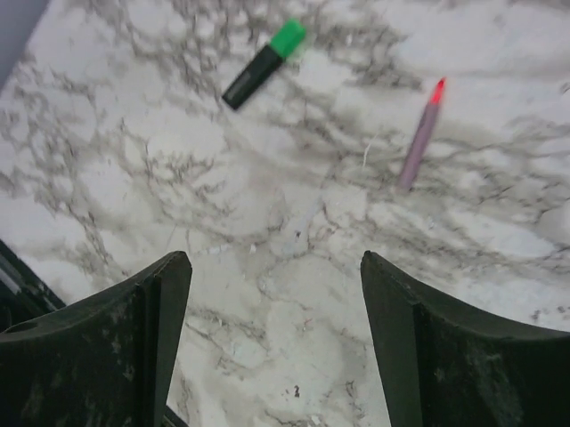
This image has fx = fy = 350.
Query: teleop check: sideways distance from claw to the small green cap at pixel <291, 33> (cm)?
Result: right by 1.1 cm
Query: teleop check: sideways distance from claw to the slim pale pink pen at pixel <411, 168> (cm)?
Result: right by 11.0 cm
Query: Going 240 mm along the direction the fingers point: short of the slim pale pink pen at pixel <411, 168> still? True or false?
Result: false
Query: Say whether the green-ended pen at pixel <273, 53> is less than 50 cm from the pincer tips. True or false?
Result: true
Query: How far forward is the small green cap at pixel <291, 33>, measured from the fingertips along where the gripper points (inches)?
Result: 11.0 in
